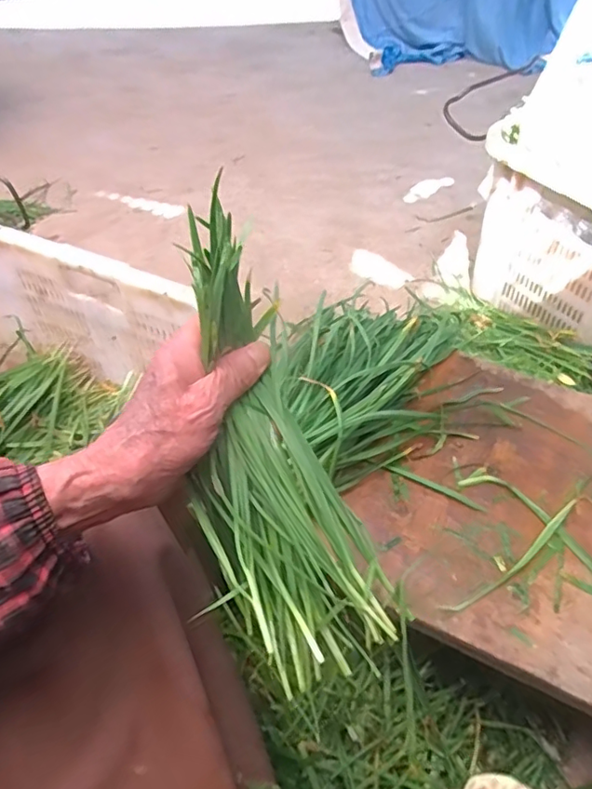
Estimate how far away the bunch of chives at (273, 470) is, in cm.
33.6
